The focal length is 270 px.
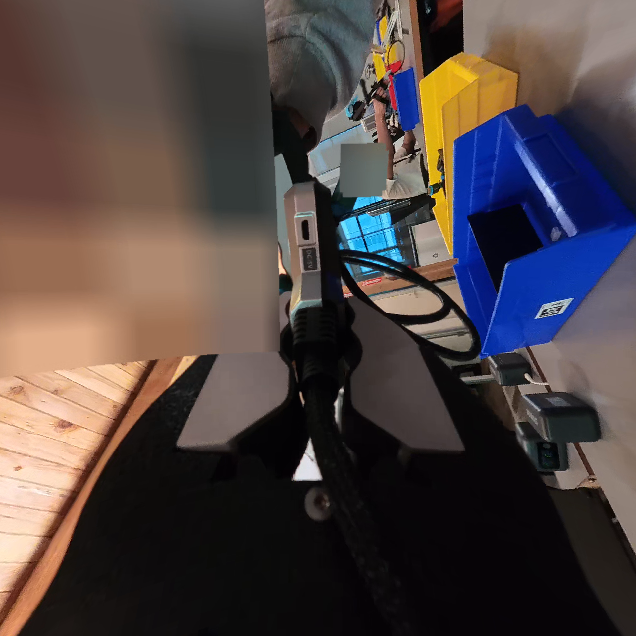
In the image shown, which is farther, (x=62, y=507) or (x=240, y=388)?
(x=62, y=507)

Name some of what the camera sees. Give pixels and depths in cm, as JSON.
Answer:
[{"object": "silver hub", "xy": [304, 251], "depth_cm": 9.9}, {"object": "blue bin", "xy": [537, 220], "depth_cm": 39.3}, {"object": "pale table", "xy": [606, 51], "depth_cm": 22.8}]

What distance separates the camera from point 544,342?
1.416 feet

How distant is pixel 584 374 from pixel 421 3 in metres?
1.966

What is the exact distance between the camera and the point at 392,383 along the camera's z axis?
0.079 metres

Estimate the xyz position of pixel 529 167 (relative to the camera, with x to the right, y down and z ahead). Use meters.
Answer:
(0.223, -0.158, 0.282)

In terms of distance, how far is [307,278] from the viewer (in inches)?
3.77

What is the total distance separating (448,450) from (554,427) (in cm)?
43.0

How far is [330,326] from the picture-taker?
8.6 centimetres

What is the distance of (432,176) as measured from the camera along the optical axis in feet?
2.117

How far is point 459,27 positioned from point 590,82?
210.7 centimetres

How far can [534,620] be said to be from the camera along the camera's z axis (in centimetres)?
3.8

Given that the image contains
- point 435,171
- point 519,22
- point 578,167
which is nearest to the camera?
point 578,167

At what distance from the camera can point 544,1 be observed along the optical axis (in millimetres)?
291

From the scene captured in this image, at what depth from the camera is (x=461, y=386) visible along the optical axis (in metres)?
0.078

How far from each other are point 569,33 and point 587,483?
594mm

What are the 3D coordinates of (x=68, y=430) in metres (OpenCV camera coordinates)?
(-1.860, 0.835, 1.988)

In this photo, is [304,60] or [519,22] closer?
[304,60]
